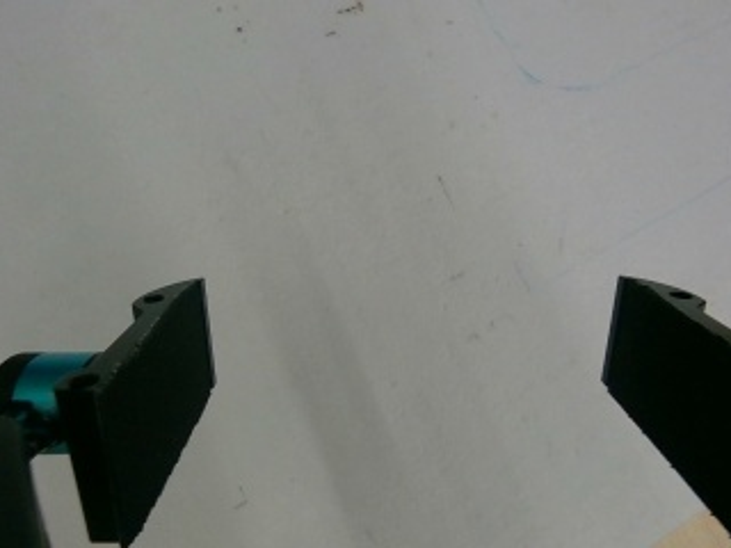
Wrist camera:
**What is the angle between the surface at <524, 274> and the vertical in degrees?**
90 deg

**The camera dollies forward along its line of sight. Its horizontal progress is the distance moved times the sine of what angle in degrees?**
10 deg

